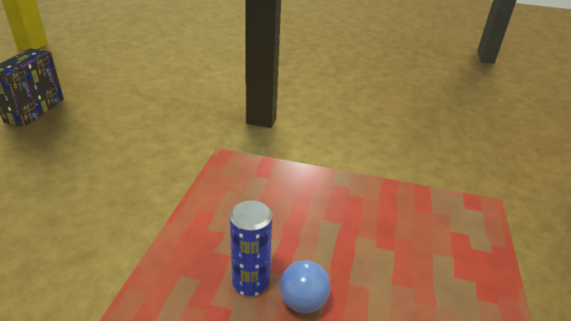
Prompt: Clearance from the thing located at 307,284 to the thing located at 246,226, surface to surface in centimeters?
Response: 2.0

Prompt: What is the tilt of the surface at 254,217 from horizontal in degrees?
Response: 0

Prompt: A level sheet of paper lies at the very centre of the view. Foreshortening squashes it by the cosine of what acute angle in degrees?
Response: 54

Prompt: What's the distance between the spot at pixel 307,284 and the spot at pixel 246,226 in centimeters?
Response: 10.9

